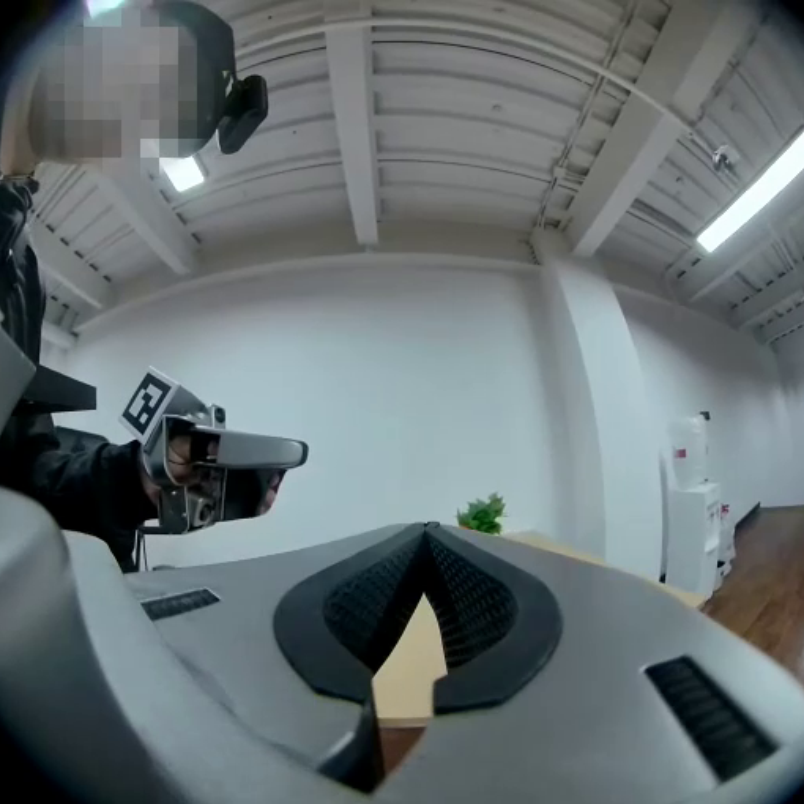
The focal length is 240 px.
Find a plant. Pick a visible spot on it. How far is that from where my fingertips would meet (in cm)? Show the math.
Where the fingertips would meet: at (410, 518), depth ≈ 10.7 cm
Plant: at (478, 516), depth ≈ 93.1 cm
Forward = object depth − fingertip depth = 93.1 − 10.7 = 82.4 cm
Right of the fingertips ≈ 22.9 cm
Down from the fingertips ≈ 40.8 cm
Total distance = √(forward² + right² + down²) = √(82.4² + 22.9² + 40.8²) = 94.8 cm
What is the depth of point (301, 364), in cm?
165.9
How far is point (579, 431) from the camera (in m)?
1.51
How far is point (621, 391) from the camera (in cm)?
141.3
